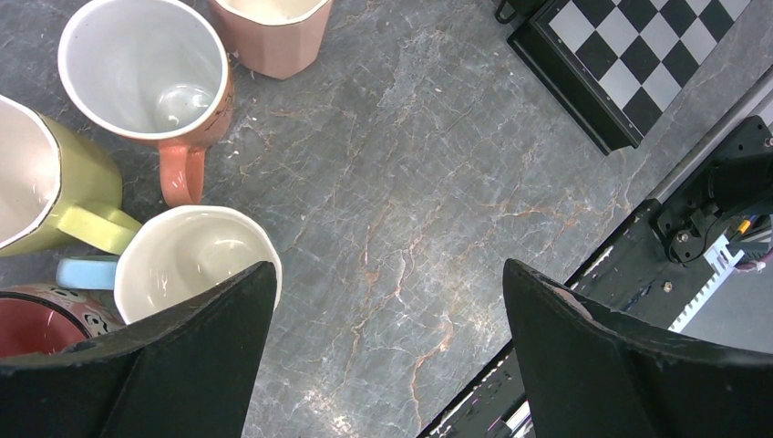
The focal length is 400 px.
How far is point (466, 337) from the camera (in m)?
0.363
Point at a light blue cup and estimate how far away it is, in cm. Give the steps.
Location: (84, 273)
Edge pixels: (87, 256), (87, 288)
Size in pixels = 288 − 256 = 32 px
True size ≈ 1.7 cm
Depth = focal length × true size ÷ size in pixels = 400 × 1.7 ÷ 32 = 21.2 cm
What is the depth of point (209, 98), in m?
0.312
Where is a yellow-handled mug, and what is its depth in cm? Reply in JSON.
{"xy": [60, 177], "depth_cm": 19.2}
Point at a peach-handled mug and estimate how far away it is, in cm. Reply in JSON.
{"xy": [143, 59], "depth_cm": 25.3}
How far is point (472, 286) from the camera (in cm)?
36.6
